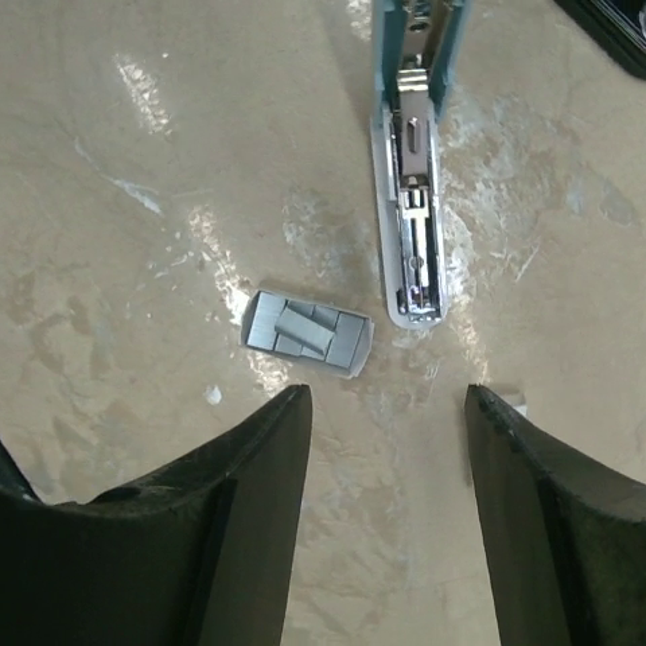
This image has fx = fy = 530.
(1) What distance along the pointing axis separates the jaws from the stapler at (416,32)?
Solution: 3.8in
